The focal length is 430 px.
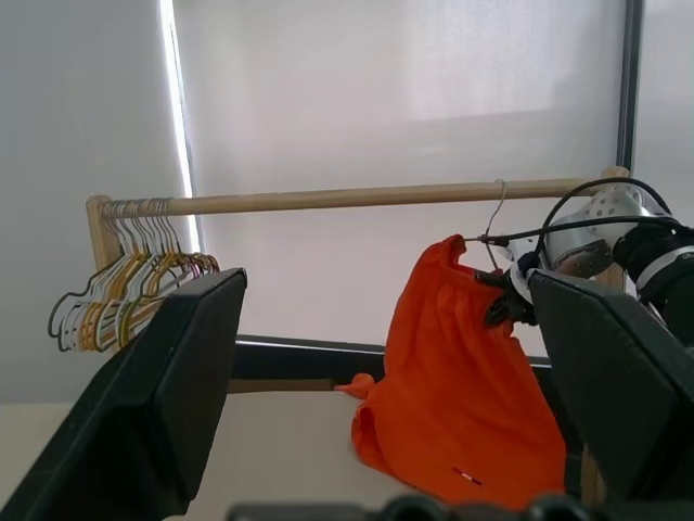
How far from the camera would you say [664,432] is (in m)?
0.063

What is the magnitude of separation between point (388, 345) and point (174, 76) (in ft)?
2.872

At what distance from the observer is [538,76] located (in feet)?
2.972

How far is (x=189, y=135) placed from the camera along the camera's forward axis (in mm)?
1085

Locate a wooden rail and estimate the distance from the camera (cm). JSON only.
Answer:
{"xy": [358, 198], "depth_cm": 67.5}

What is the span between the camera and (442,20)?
2.991ft

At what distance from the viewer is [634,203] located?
1.281 feet

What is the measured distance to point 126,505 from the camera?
6.3 centimetres

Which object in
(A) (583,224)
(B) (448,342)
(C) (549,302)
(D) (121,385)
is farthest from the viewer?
(B) (448,342)

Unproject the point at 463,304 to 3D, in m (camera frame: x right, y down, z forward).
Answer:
(0.154, 0.057, 0.569)

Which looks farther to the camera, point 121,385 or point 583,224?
point 583,224

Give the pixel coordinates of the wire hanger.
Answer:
(487, 236)

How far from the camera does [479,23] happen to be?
0.902 metres

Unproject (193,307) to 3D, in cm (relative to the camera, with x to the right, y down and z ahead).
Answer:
(-2.7, 0.8, 7.6)

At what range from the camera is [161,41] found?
1.014 meters

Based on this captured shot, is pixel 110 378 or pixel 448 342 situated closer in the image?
pixel 110 378

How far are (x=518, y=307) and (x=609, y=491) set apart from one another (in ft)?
1.448

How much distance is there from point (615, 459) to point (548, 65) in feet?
3.326
